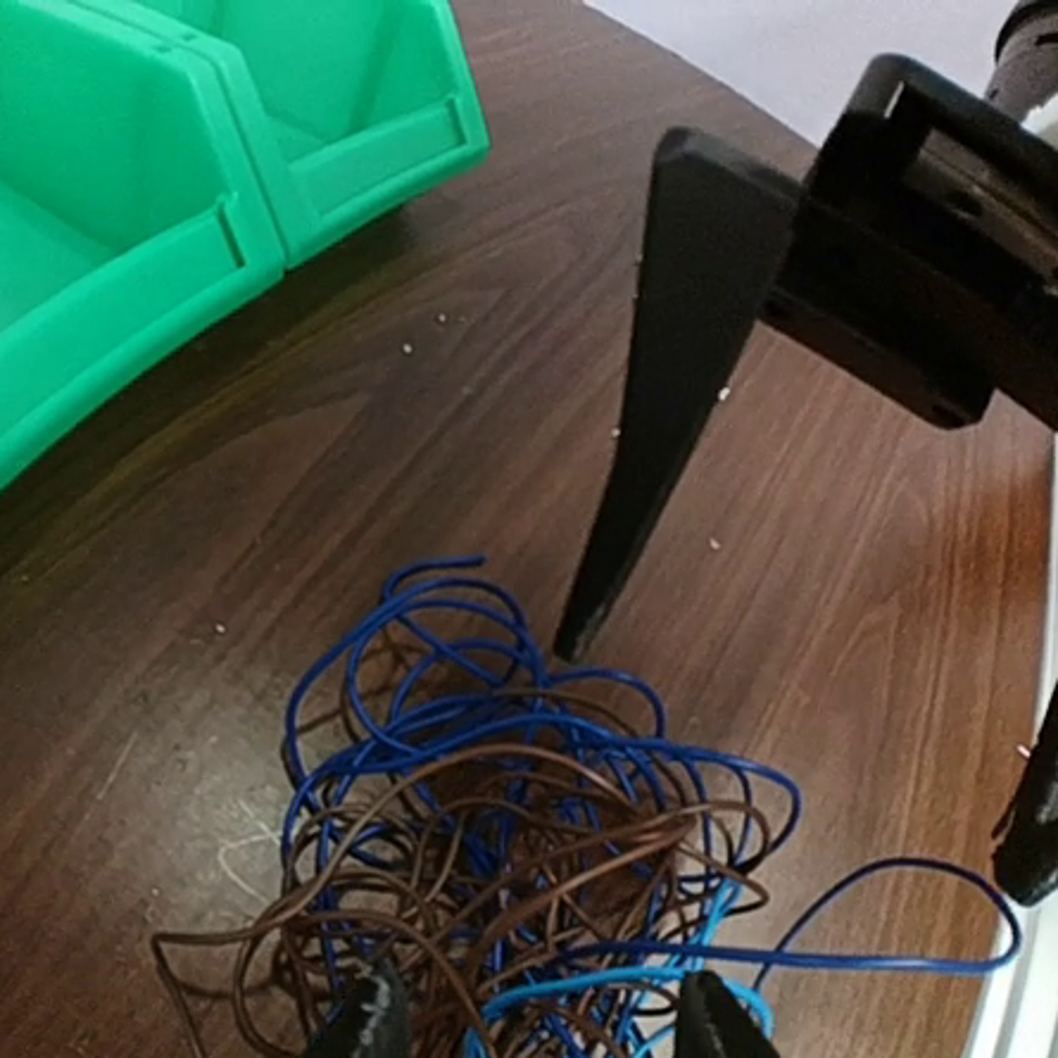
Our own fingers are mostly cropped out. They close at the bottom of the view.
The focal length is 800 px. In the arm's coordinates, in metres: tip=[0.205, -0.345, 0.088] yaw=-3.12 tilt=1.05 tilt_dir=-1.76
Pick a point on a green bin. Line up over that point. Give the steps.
Green bin: pixel (8, 191)
Where the gripper would land: (419, 1026)
Error right in the picture: about -0.182 m
Error up in the picture: about 0.234 m
Picture right, in the arm's axes = (cos(yaw), sin(yaw)) = (cos(-3.12), sin(-3.12)) = (-1.000, -0.022)
Picture up, in the arm's axes = (-sin(yaw), cos(yaw)) = (0.022, -1.000)
Move = error right * picture right + error up * picture up = -0.182 * (-1.000, -0.022) + 0.234 * (0.022, -1.000) = (0.187, -0.230) m
Goal = tip + move = (0.205, -0.345) + (0.187, -0.230) = (0.392, -0.575) m
Length of the move = sqrt(0.187^2 + (-0.230)^2) = 0.296 m
Lined up to begin with (within 0.02 m)? 0.296 >= 0.02, so no
